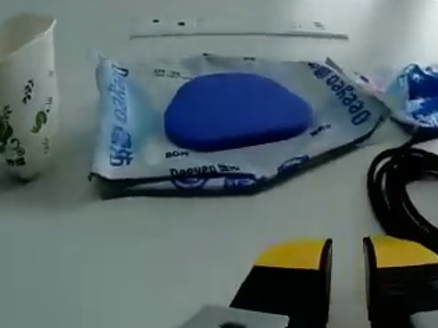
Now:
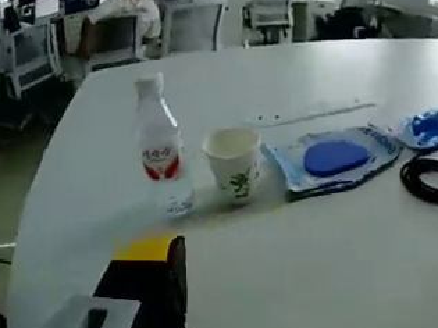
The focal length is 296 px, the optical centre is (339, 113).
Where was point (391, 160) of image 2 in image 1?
[355, 139]
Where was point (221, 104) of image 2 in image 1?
[121, 1]
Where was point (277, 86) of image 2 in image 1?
out of view
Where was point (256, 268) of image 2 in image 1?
out of view
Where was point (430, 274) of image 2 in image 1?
out of view
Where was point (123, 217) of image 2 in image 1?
out of view
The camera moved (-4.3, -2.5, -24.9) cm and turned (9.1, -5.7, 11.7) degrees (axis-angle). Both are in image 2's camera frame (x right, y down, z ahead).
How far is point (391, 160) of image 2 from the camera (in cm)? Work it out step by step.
In image 1: (355, 139)
Lens distortion: small
Corrected for the turn = (355, 139) rotated by (-9.1, 5.7, -11.7) degrees = (396, 181)
Parallax in y = 181 - 160 = 21 px
Pixels from centre = 181 - 113 = 68 px
Depth = (focal length × move down - pixels from centre × move ahead) / parallax = (296 × (-2.5) - 68 × (-24.9)) / 21 = (-740 - (-1693.2)) / 21 = 953.2 / 21 = 45.4 cm
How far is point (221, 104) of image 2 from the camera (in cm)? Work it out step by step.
In image 1: (121, 1)
Lens distortion: too large to triangulate
Depth ≈ 61.0 cm
